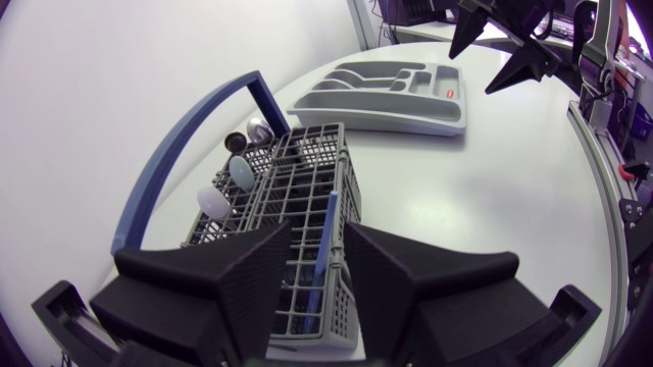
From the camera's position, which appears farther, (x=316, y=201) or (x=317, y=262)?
(x=316, y=201)

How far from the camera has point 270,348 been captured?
0.192 meters

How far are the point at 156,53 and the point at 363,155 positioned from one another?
55.3 cm

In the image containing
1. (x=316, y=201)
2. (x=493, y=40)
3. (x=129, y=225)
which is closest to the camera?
(x=129, y=225)

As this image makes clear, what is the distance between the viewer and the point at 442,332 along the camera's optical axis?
0.095 feet

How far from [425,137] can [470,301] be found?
1.242 ft

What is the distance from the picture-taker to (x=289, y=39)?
2.686ft

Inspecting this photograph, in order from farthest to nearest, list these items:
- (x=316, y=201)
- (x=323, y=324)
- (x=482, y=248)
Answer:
(x=482, y=248)
(x=316, y=201)
(x=323, y=324)

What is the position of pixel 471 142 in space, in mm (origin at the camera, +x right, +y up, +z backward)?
(259, 40, -323)

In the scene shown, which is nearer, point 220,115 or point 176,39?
point 176,39

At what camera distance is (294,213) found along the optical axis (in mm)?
174

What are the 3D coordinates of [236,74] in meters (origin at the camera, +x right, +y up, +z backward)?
(-0.253, 0.287, -0.655)

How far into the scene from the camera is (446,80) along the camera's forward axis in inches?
19.39

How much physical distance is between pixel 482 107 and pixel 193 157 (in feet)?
2.351

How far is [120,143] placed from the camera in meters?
0.395

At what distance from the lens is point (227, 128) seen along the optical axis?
25.94 inches

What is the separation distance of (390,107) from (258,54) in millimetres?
512

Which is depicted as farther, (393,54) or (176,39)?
(393,54)

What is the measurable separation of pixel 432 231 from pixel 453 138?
7.40 inches

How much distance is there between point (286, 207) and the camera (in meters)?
0.181

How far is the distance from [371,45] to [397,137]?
2.261 ft

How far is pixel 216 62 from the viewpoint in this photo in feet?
1.931

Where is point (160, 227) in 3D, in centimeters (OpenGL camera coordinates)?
(-34.8, -13.7, -41.8)
